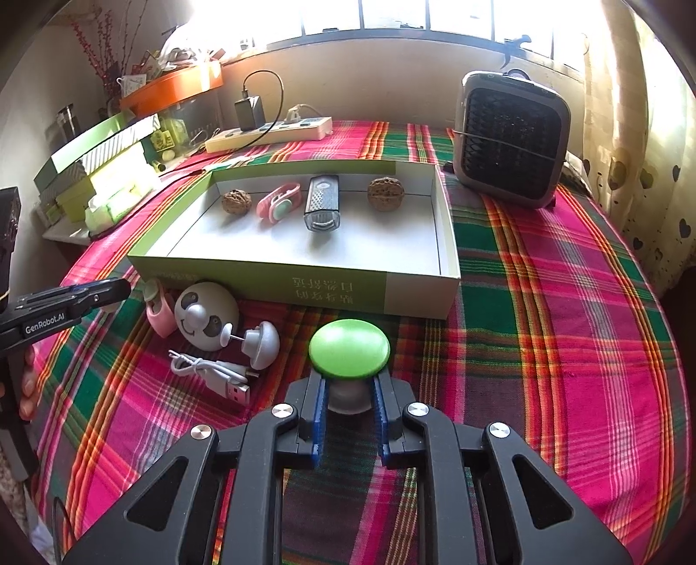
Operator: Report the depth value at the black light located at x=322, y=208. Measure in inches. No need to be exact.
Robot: The black light located at x=322, y=208 appears at a camera distance of 8 in.
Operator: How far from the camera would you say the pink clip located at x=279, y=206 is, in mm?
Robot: The estimated depth of the pink clip located at x=279, y=206 from the camera is 218 mm.
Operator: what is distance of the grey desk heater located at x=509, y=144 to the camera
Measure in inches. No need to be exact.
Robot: The grey desk heater located at x=509, y=144 lies at roughly 7 in from the camera.
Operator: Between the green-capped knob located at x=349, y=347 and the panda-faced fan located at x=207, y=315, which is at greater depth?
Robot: Comparing how far the green-capped knob located at x=349, y=347 and the panda-faced fan located at x=207, y=315 are from the camera, the farther is the panda-faced fan.
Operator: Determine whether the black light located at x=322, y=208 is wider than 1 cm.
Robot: yes
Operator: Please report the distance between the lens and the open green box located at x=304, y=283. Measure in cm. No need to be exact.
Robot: The range from the camera to the open green box located at x=304, y=283 is 14 cm.
